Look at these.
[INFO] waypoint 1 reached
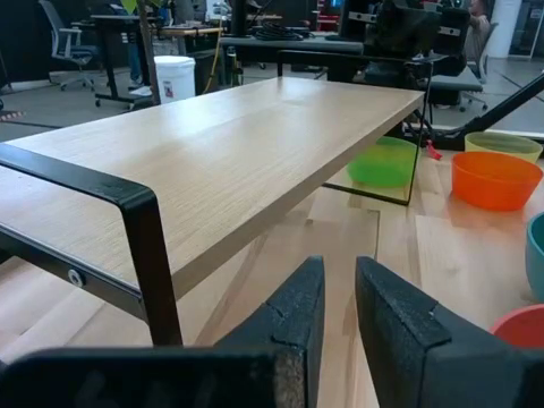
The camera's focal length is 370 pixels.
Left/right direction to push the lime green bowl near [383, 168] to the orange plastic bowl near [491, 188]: right.
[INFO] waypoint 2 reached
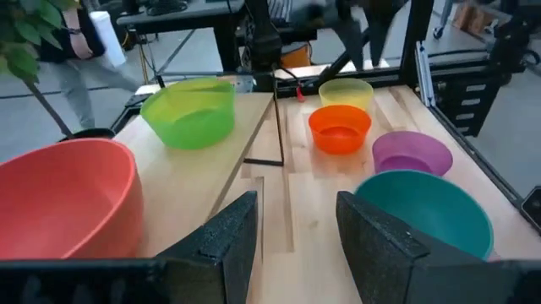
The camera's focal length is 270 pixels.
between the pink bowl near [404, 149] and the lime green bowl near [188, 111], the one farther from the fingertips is the pink bowl.
